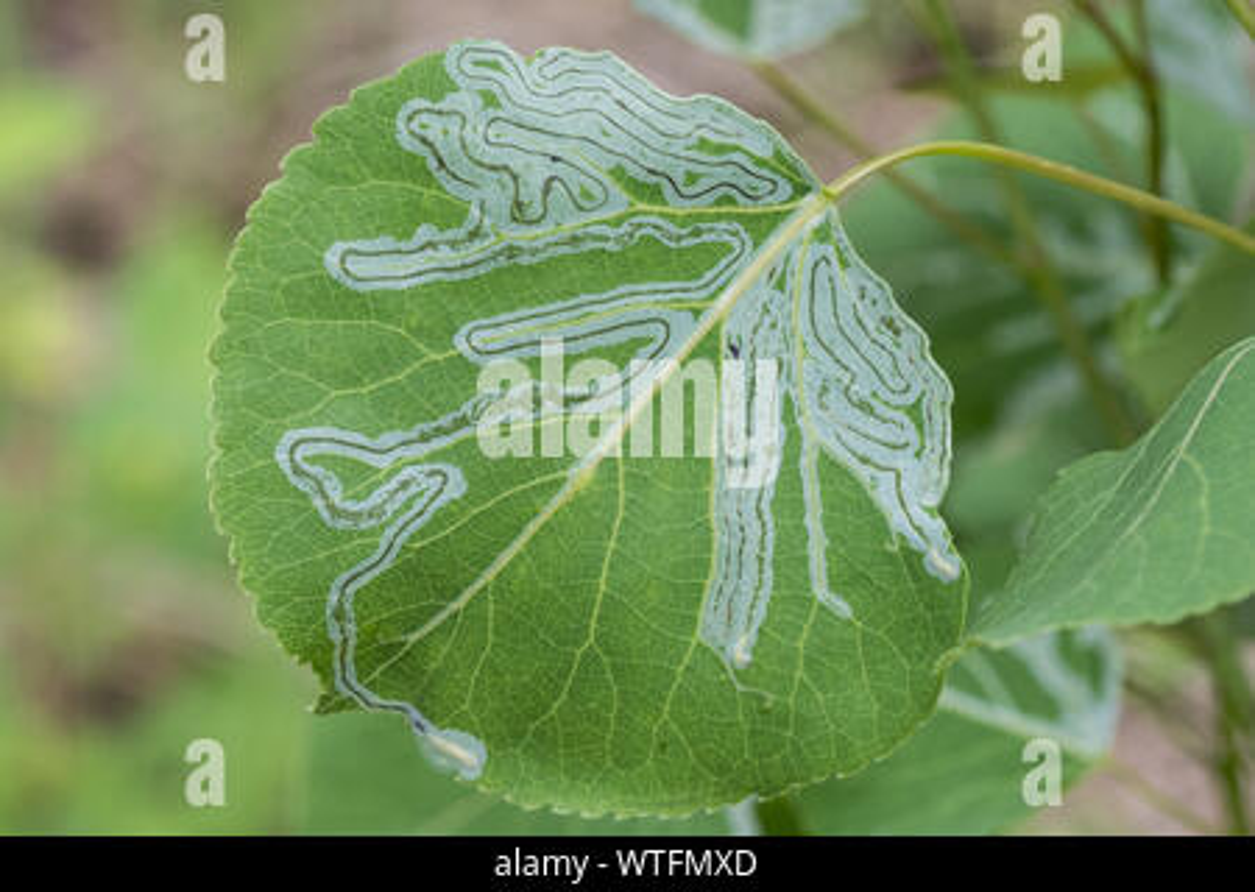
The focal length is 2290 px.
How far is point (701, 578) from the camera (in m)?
0.150
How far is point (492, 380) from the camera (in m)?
0.148
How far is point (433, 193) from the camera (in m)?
0.151
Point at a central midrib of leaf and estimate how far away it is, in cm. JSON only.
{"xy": [640, 402], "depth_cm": 15.0}
